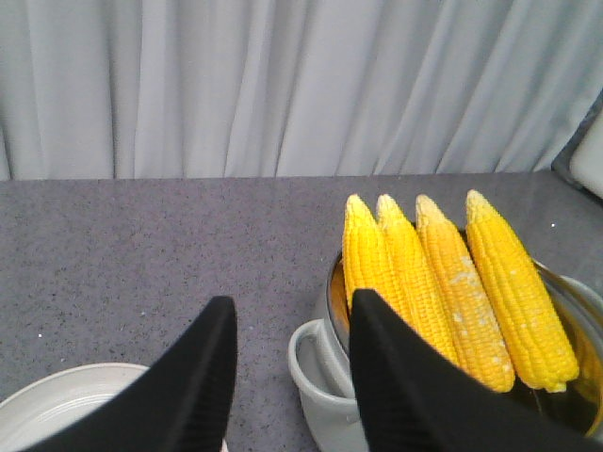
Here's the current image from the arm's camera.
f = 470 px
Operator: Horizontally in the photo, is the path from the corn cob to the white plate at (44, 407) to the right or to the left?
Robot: left
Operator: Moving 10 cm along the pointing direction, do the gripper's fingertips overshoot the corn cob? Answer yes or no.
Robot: No.
